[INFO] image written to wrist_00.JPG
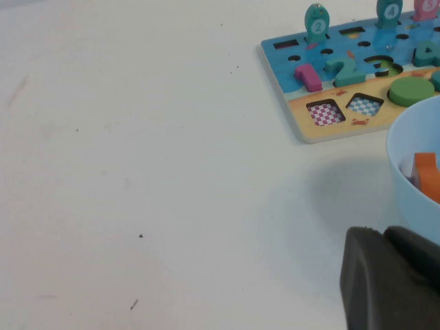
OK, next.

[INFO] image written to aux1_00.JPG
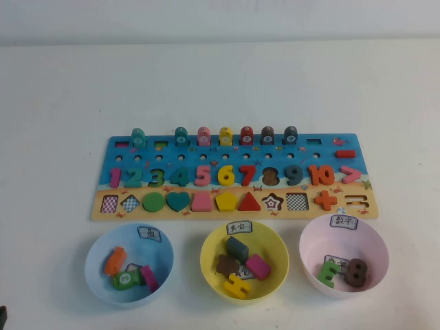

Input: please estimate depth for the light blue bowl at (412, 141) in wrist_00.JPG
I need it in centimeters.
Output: 30.6 cm
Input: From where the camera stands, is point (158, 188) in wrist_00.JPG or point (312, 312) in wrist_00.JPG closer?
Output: point (312, 312) in wrist_00.JPG
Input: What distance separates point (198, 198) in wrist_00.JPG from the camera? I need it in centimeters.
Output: 34.3 cm
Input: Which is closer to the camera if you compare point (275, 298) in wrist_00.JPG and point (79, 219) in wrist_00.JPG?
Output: point (275, 298) in wrist_00.JPG
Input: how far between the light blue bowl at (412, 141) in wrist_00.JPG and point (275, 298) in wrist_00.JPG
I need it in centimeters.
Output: 15.1 cm
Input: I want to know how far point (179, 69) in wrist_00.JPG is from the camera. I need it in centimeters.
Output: 49.9 cm
